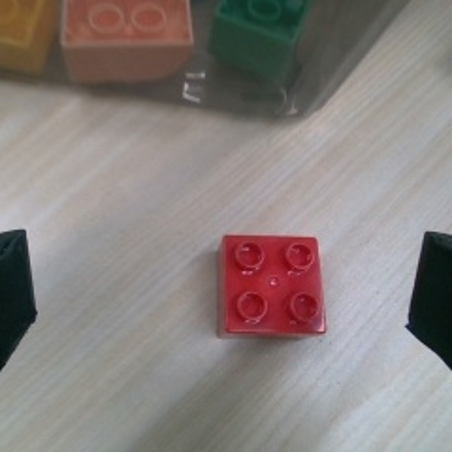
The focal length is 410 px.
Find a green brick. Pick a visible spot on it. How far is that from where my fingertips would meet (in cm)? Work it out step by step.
Where the fingertips would meet: pixel (219, 253), depth ≈ 11.4 cm
Green brick: pixel (258, 25), depth ≈ 12.7 cm
Forward = object depth - fingertip depth = 12.7 - 11.4 = 1.3 cm
Right of the fingertips ≈ 1.4 cm
Down from the fingertips ≈ -7.0 cm
Distance = √(forward² + right² + down²) = √(1.3² + 1.4² + (-7.0)²) = 7.3 cm
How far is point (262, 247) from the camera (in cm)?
13.0
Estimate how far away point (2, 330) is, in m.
0.079
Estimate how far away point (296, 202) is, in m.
0.162
